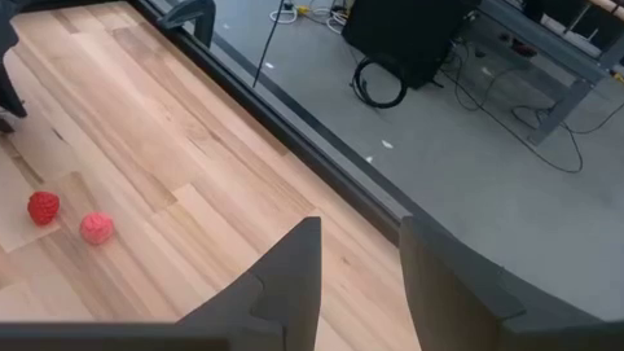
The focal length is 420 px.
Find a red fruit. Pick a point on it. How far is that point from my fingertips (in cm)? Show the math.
Where the fingertips would meet: pixel (367, 229), depth ~ 10.9 cm
Red fruit: pixel (43, 201), depth ~ 34.5 cm
Forward = object depth - fingertip depth = 34.5 - 10.9 = 23.6 cm
Right of the fingertips ~ -24.6 cm
Down from the fingertips ~ 1.8 cm
Total distance = sqrt(forward**2 + right**2 + down**2) = sqrt(23.6**2 + (-24.6)**2 + 1.8**2) = 34.1 cm
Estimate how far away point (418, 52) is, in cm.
235.2
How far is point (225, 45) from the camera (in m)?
2.134
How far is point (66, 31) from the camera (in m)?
0.523
